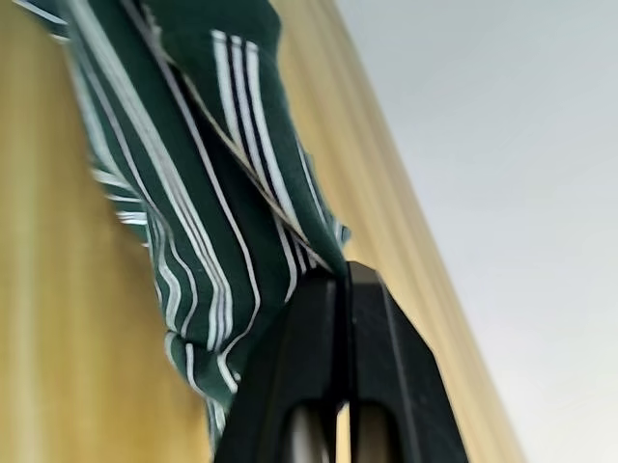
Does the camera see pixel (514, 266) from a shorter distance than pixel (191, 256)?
Nope.
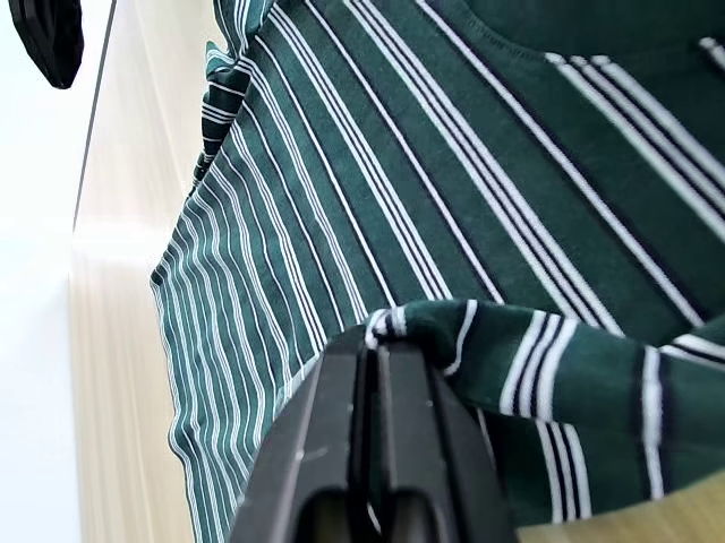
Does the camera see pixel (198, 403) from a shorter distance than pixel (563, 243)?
Nope.
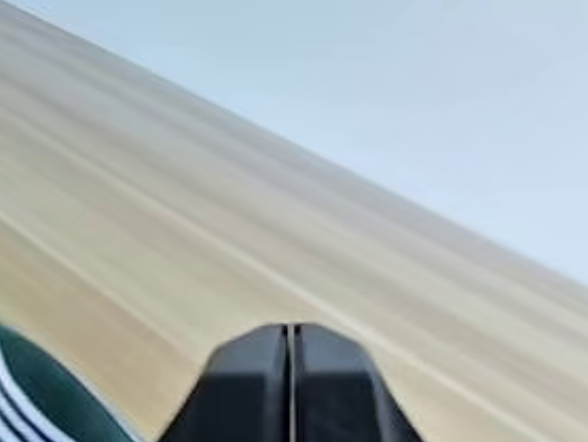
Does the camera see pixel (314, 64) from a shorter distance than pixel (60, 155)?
Nope.
